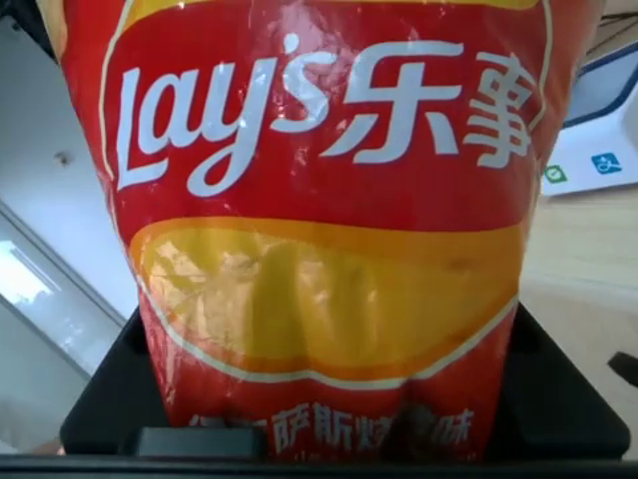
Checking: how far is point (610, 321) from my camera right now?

11.6 inches.

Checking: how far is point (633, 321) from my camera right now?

10.8 inches.

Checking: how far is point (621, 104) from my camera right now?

13.0 inches.

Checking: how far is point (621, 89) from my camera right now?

13.4 inches.

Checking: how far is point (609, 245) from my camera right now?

12.4 inches.

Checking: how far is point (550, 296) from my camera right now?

13.2 inches.

